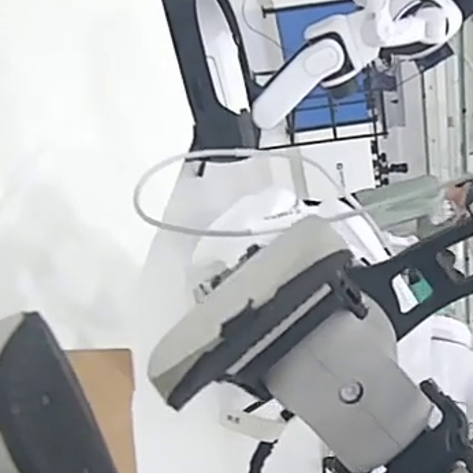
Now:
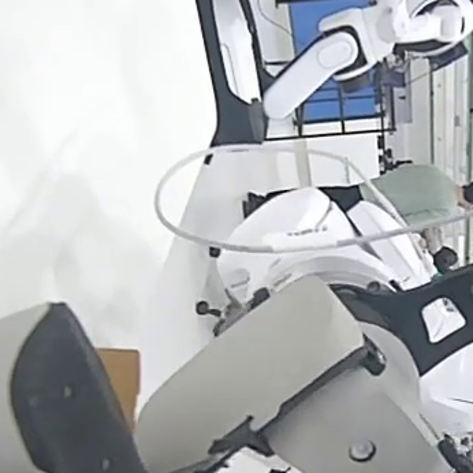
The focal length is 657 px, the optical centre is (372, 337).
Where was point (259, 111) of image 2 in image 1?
[248, 121]
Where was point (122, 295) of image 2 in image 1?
[102, 299]
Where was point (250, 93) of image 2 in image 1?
[239, 103]
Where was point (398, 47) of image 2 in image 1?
[383, 51]
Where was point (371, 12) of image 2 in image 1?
[355, 18]
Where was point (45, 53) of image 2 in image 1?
[5, 73]
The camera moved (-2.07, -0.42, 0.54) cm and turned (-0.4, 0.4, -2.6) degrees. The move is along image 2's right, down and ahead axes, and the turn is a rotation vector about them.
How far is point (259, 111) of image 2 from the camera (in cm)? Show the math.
Match in image 1: (248, 121)
Lens distortion: small
Without the rotation = (248, 121) rotated by (0.4, -0.4, 2.6) degrees = (253, 110)
Parallax in x = 253 - 259 = -6 px, too small to triangulate
Estimated depth ~ 275.7 cm
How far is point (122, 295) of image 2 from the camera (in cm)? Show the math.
Match in image 1: (102, 299)
Lens distortion: too large to triangulate
Estimated depth ~ 39.8 cm
